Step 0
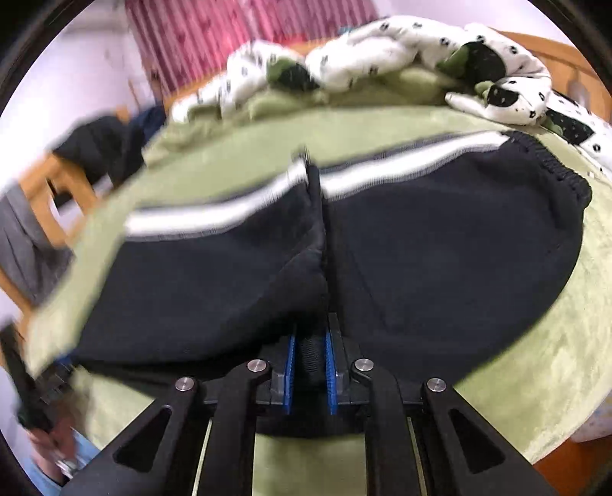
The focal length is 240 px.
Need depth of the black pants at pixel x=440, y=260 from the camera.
0.151 meters
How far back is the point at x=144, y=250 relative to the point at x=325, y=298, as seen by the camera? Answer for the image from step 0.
0.135 meters
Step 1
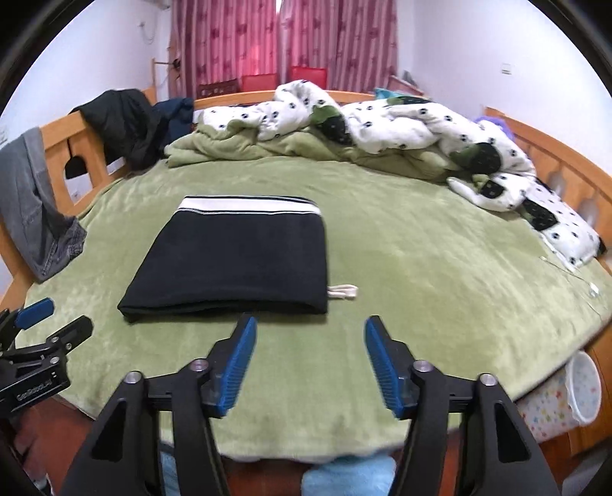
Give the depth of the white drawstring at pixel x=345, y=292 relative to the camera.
0.340 meters
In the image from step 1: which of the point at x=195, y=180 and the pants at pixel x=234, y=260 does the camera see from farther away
the point at x=195, y=180
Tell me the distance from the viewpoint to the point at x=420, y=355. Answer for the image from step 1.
0.268 meters
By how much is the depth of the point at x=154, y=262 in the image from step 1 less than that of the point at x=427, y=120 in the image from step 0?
0.060 meters
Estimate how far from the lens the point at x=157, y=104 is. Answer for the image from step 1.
0.811 meters
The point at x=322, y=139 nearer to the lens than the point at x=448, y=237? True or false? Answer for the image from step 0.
false
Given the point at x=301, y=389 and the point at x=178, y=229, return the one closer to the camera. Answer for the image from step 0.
the point at x=301, y=389
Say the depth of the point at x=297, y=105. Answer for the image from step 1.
0.732 meters
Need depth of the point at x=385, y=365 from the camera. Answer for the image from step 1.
0.080 meters
